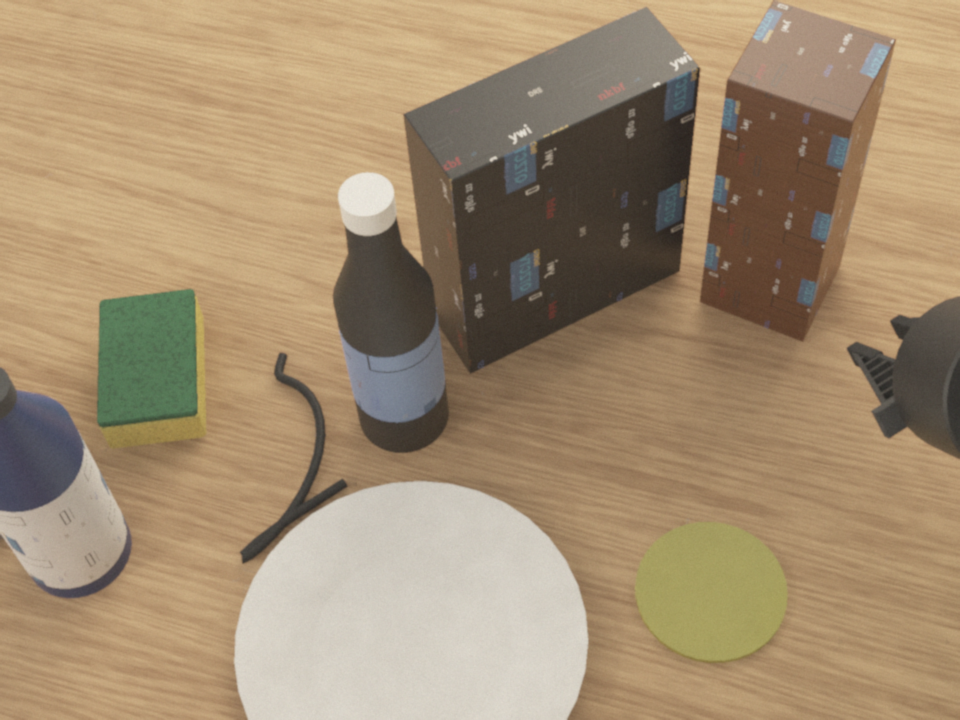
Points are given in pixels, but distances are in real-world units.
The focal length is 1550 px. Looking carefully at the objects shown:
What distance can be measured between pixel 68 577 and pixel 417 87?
466 millimetres

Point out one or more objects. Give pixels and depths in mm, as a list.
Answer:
- box [791, 165]: 914 mm

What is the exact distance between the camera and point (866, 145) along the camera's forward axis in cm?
95.5

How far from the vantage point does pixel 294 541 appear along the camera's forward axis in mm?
968

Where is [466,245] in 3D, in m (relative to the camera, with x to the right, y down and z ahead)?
(-0.008, -0.069, 0.930)

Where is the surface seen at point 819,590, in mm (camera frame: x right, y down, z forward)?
(207, 141, 949)

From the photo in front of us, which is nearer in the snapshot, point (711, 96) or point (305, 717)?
point (305, 717)

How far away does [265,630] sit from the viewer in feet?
3.080

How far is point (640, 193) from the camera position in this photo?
0.983 meters

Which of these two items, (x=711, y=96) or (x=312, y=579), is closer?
(x=312, y=579)

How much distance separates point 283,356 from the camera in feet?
3.457

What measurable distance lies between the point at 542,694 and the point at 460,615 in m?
0.073

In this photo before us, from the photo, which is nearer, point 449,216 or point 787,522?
point 449,216

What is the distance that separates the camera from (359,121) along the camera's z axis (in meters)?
1.174

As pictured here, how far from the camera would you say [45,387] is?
1057 mm

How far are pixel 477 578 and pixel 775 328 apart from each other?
0.270 metres

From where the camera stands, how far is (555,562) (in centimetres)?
95.1

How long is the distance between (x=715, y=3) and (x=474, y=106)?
1.291ft
